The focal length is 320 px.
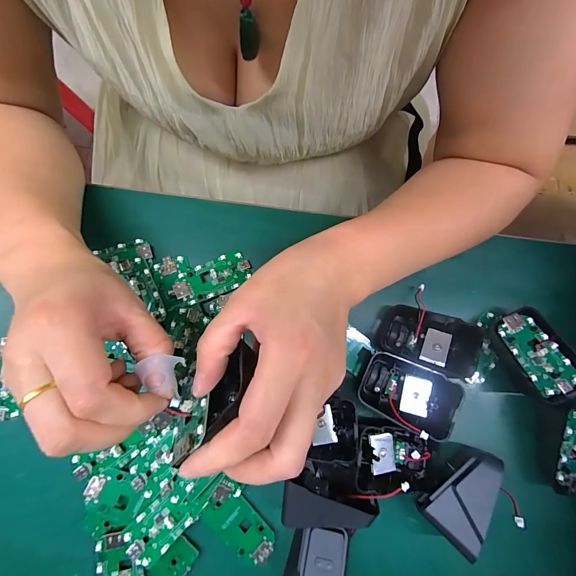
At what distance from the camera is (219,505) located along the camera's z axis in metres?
0.244

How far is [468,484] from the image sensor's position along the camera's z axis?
0.213m

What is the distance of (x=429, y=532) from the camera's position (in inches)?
9.44

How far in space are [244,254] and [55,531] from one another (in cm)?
25.7

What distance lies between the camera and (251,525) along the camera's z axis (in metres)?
0.241

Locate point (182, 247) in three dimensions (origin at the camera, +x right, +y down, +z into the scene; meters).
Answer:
(-0.093, -0.036, 0.286)

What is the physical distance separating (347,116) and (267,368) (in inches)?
7.31

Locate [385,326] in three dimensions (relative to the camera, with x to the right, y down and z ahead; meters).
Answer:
(0.084, 0.033, 0.266)

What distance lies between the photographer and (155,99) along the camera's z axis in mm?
226

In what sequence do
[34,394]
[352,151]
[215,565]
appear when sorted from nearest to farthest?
1. [34,394]
2. [215,565]
3. [352,151]

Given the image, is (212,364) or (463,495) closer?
(212,364)

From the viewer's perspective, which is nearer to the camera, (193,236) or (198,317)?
(198,317)

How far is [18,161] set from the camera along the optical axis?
0.746 feet

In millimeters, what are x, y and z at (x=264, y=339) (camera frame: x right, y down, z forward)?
(-11, 25, 150)

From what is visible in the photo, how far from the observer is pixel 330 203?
0.341 meters

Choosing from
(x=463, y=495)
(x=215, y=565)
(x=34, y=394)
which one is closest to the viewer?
(x=34, y=394)

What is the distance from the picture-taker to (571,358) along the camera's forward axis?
0.753 ft

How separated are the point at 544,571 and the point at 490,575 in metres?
0.039

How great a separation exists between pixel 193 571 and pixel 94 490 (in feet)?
0.312

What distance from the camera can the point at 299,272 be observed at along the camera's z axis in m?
0.165

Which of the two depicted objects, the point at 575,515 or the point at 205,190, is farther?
the point at 205,190

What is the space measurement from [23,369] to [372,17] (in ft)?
0.767

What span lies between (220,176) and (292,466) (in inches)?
10.57
